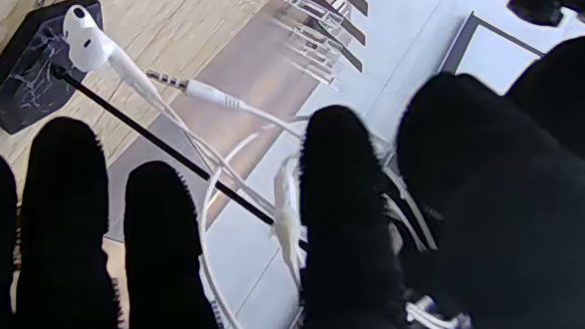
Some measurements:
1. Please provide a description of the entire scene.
Several dark, fuzzy-edged gripper fingers extend into the view from the lower part of the image. Beyond them is a tangle of white cable with an earpiece and a metal plug, together with a thin black rod leading to a dark, marbled object. The background includes a wood-grained surface, a brownish-grey strip and pale, tile-like panels.
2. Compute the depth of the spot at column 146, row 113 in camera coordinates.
611 mm.
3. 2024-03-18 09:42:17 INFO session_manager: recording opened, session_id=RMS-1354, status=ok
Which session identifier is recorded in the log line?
RMS-1354
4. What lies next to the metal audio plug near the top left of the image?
A white earbud.
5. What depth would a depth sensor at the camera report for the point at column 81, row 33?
308 mm.
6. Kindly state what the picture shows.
The picture shows dark gripper fingers in front of a tangled set of white wired earphones, with a thin black rod and wood-grained and pale surfaces behind them.
